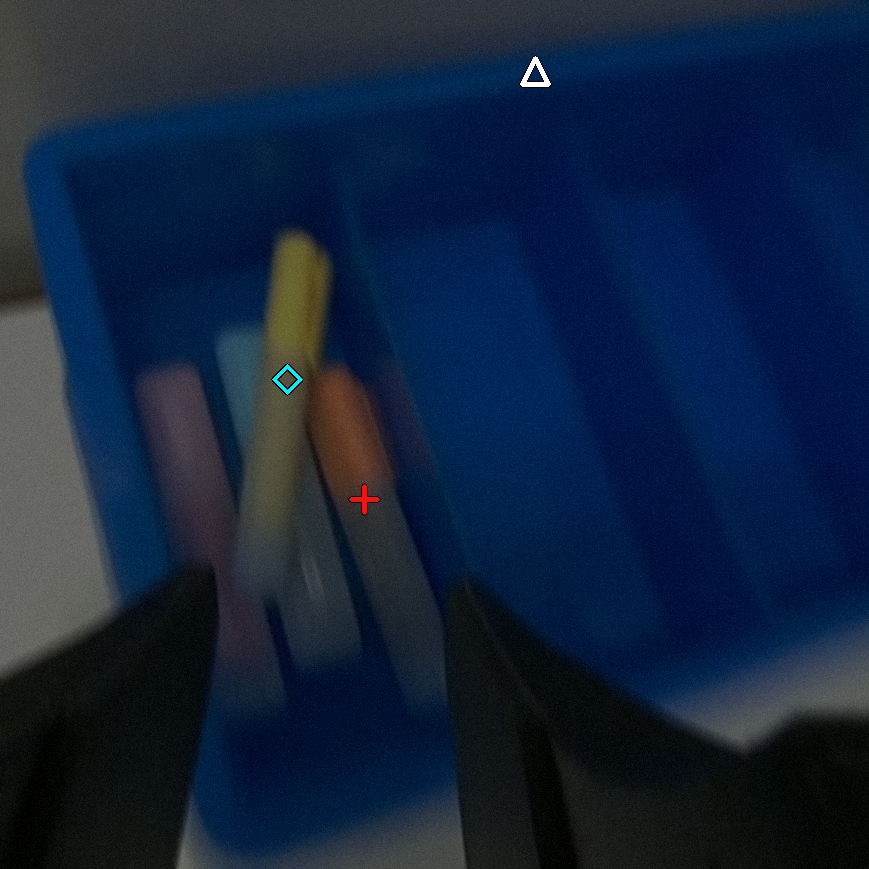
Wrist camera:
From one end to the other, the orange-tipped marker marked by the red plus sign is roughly 11 cm.
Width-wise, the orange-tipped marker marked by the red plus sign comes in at 2 cm.
